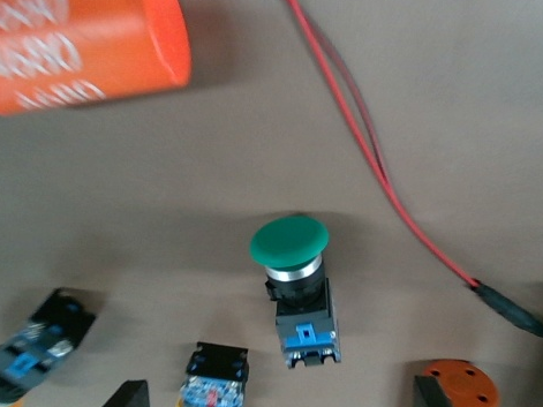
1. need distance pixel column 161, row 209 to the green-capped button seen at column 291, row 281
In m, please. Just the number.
0.081
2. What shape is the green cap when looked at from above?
Round, like a disc
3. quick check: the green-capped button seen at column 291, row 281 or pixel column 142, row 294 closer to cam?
green-capped button seen at column 291, row 281
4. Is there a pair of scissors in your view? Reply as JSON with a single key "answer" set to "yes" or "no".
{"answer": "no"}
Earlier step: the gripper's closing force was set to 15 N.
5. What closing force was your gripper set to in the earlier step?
15 N
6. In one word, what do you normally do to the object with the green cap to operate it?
Press
